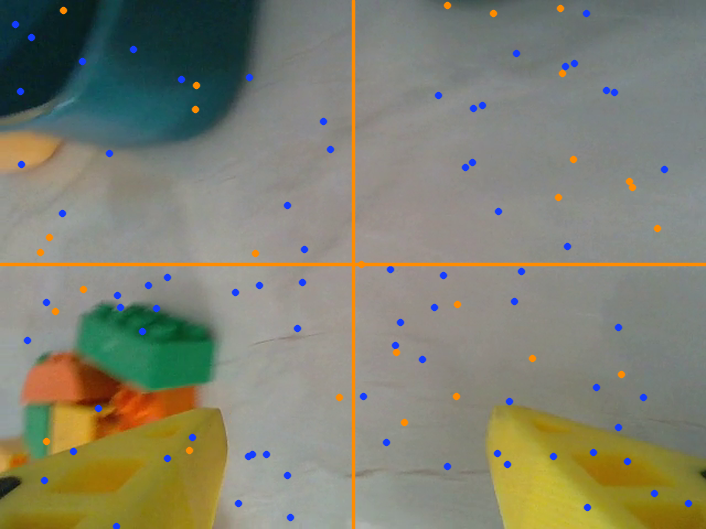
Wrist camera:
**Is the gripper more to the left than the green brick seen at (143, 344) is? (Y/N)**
N

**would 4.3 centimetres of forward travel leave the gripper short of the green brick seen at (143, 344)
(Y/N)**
Y

